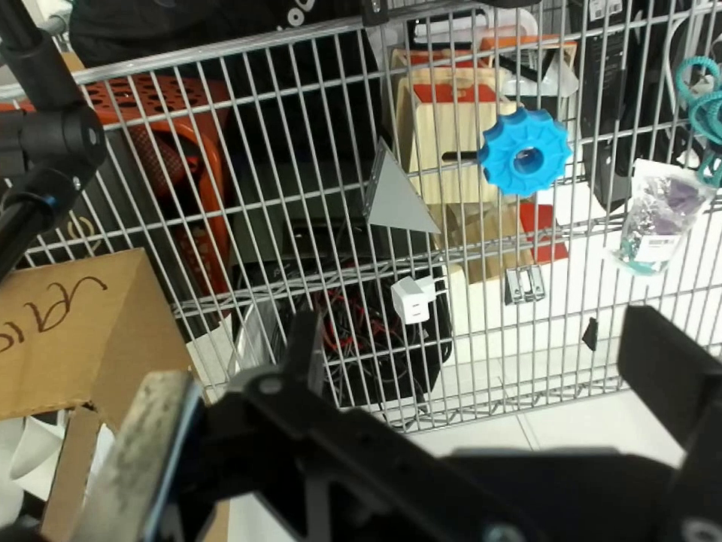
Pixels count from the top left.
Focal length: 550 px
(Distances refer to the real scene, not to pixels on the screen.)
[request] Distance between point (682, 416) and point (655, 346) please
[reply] 0.7 inches
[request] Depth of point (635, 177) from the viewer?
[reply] 22.7 inches
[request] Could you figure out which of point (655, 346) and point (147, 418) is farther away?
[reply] point (655, 346)
